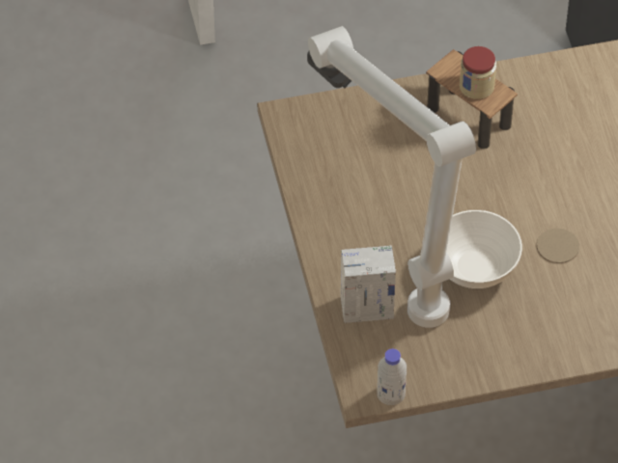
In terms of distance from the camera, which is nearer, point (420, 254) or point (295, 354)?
point (420, 254)

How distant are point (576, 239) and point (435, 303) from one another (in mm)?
364

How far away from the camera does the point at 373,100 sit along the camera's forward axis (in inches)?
227.54

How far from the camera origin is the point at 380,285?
5339 millimetres

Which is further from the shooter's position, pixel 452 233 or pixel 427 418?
pixel 427 418

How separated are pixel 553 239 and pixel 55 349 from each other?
4.326ft

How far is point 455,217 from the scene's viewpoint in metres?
5.507

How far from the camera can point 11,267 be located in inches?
251.25

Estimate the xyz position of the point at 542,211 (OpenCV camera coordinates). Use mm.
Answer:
(486, -41, 5599)

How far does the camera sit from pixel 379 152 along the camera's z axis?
5693mm

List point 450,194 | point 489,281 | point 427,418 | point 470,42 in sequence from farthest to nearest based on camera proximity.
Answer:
1. point 470,42
2. point 427,418
3. point 489,281
4. point 450,194

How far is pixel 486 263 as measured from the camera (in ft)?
18.089

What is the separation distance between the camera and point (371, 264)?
17.445ft

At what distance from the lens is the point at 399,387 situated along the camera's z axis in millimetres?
5266

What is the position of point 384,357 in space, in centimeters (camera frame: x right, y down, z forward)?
(14.8, 24.6, 524.7)

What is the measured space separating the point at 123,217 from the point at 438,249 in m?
1.436

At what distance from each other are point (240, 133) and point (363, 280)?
138.1 cm
